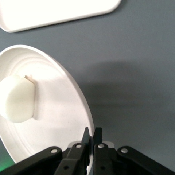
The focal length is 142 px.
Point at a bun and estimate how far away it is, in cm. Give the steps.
Position in the image: (14, 99)
Edges: (12, 122), (14, 75)
Size in pixels = √((14 - 12)² + (122 - 75)²) = 47 px
Actual size ≈ 6.1 cm
Depth = focal length × actual size / size in pixels = 142 × 6.1 / 47 = 18.4 cm
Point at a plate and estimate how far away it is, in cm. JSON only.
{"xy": [55, 113], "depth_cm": 18.4}
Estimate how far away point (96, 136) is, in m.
0.140
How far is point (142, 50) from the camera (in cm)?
26.0
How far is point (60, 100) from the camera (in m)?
0.172
